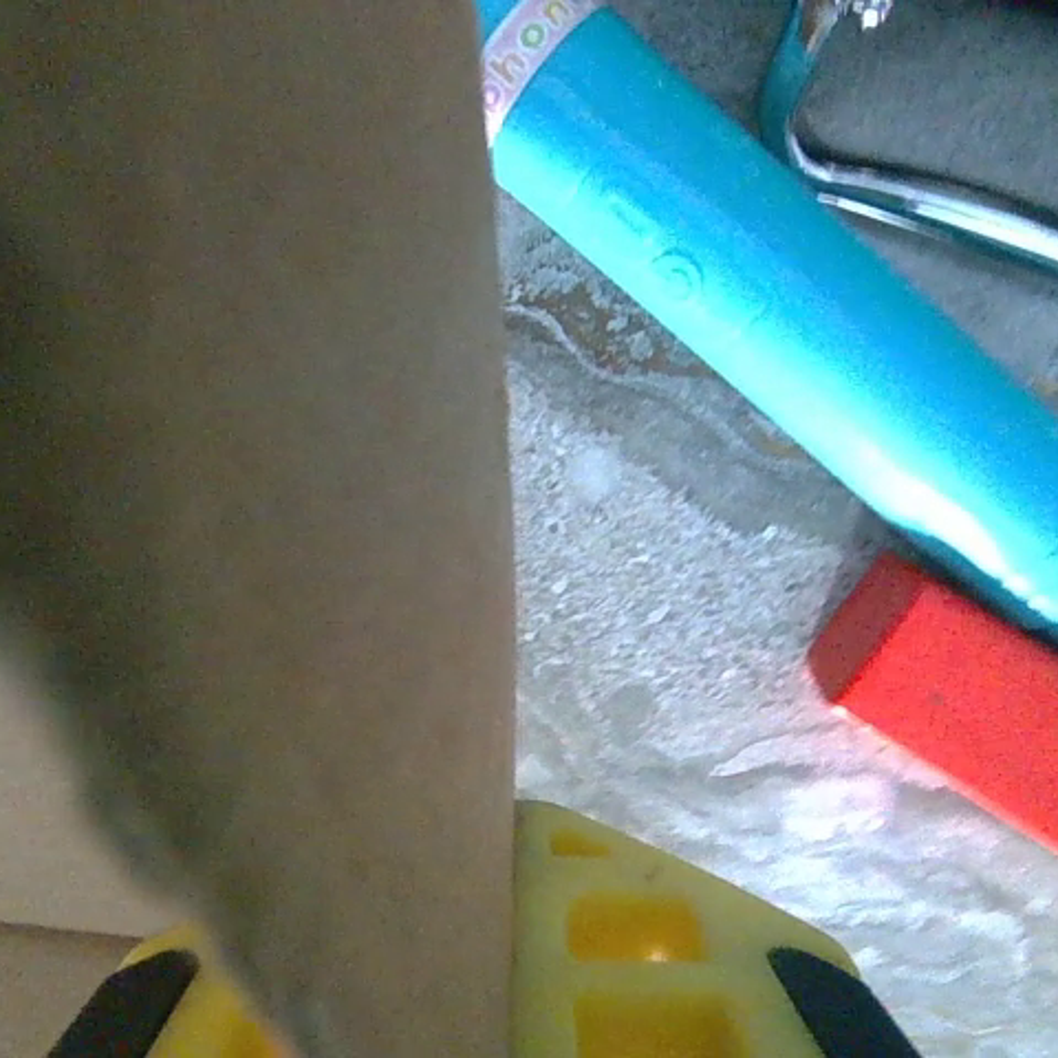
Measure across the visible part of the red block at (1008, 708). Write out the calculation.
Actual size ~ 3.0 cm
Edges: (958, 788), (1048, 646)
Apparent size = sqrt((1048 - 958)**2 + (788 - 646)**2) = 168 px
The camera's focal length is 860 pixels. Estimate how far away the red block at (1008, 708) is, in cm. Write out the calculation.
Depth = focal length * actual size / apparent size = 860 * 3.0 / 168 = 15.4 cm
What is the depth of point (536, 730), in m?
0.20
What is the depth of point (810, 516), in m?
0.18
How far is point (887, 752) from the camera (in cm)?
18.8
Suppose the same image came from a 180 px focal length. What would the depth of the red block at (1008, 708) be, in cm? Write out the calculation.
Depth = focal length * actual size / apparent size = 180 * 3.0 / 168 = 3.2 cm
